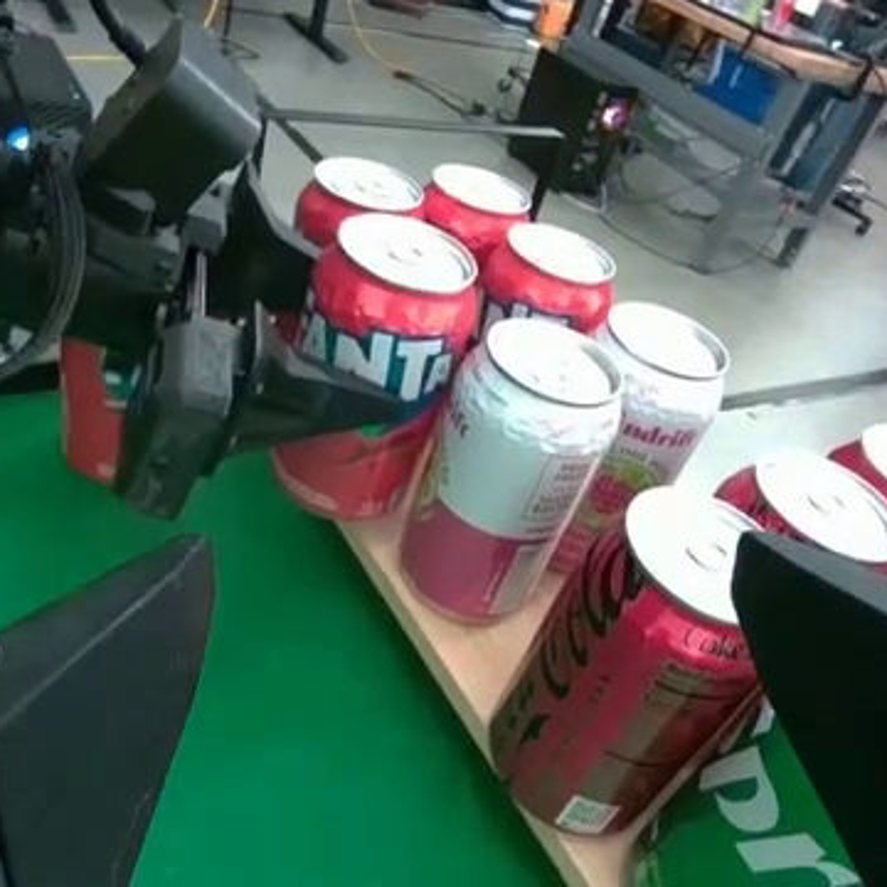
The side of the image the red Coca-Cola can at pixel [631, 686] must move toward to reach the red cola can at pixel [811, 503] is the right.
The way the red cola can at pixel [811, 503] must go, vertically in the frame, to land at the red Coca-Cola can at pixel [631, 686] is down.
